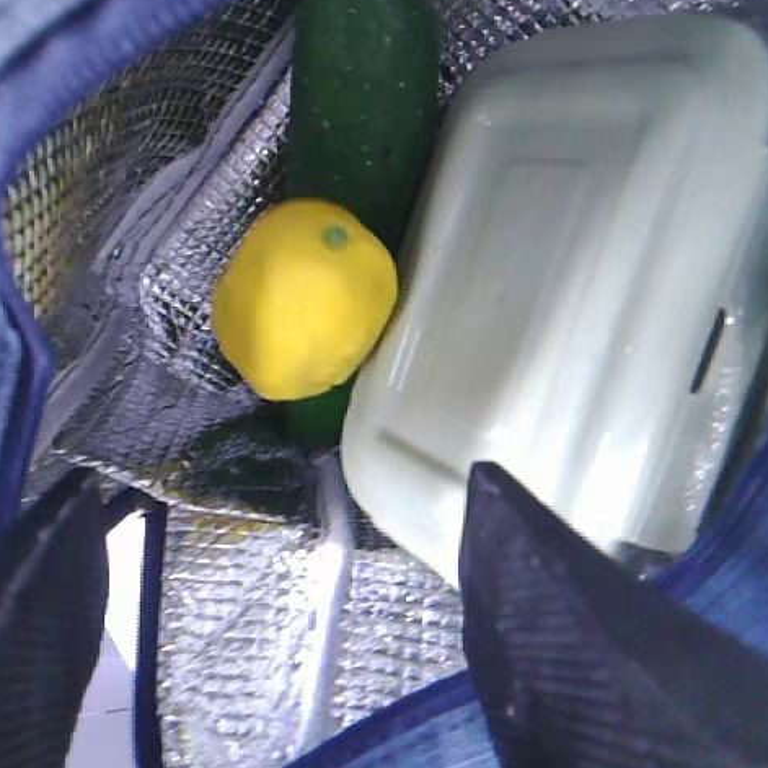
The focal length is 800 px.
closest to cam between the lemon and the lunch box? The lunch box.
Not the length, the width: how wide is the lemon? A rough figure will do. About 47 mm.
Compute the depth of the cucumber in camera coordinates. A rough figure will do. About 208 mm.
